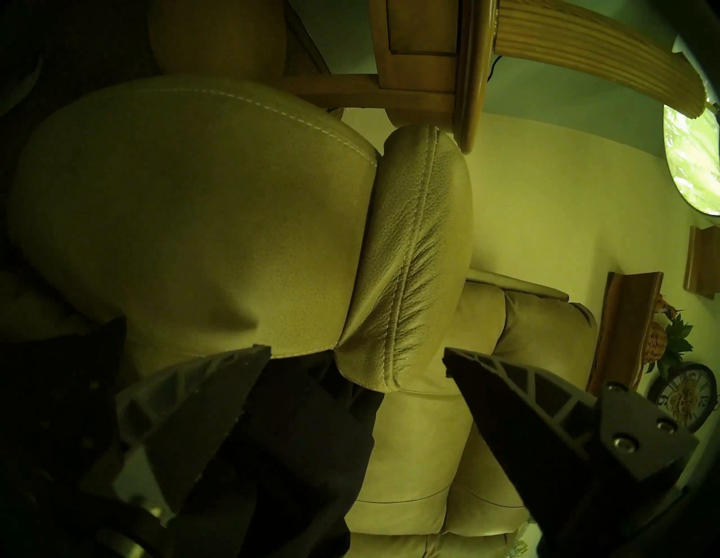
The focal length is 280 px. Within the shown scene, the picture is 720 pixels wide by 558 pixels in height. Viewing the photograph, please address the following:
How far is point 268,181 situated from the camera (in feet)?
0.40

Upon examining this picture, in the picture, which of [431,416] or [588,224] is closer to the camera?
[431,416]

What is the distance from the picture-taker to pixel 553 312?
0.63m

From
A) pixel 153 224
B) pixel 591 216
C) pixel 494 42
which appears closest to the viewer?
pixel 153 224

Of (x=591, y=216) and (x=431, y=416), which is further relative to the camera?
(x=591, y=216)

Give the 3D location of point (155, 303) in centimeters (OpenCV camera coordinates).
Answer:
(-9.3, 1.2, 11.5)

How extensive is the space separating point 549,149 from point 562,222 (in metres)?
0.33

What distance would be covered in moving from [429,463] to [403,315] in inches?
23.58

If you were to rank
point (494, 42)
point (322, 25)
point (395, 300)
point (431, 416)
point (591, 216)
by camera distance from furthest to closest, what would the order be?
1. point (591, 216)
2. point (322, 25)
3. point (431, 416)
4. point (494, 42)
5. point (395, 300)

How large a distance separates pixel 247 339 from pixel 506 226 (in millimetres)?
1212

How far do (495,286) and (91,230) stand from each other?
72.5cm

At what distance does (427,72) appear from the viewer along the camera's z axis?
11.65 inches

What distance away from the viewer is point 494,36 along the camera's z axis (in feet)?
1.17

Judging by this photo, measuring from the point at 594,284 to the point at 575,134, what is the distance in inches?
26.25

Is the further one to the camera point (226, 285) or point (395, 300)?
point (395, 300)

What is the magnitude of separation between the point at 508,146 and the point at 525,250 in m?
0.46

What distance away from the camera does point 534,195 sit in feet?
3.56

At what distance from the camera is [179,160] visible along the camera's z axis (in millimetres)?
109

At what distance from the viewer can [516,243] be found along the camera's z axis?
43.09 inches

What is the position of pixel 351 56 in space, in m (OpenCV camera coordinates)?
(-0.027, -0.877, 0.982)

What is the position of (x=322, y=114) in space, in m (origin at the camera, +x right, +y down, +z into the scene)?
(-0.018, -0.084, 0.134)

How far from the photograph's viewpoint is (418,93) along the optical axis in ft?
1.07

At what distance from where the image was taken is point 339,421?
0.20 metres
